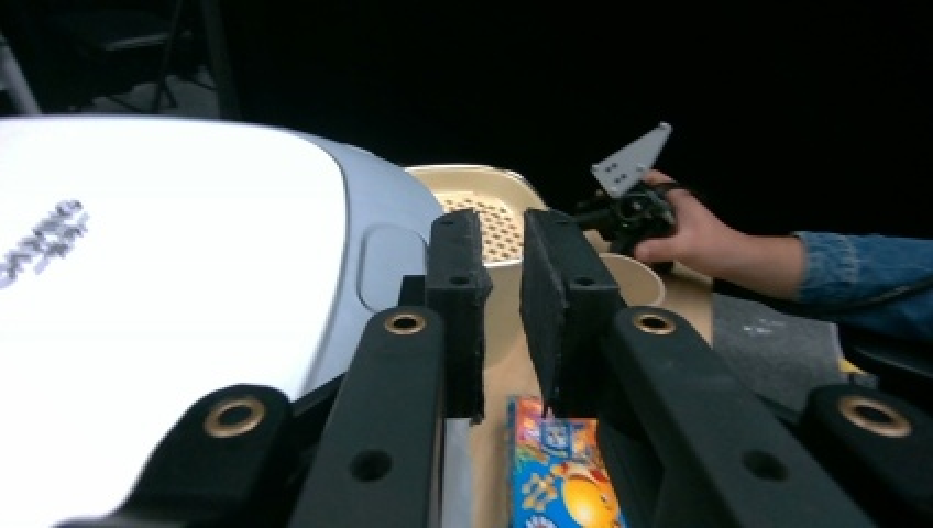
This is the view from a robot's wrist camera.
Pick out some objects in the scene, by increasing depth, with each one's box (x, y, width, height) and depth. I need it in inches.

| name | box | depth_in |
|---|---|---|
| white plastic appliance | [0, 117, 442, 411] | 5.3 |
| beige plastic basket | [407, 165, 139, 202] | 17.4 |

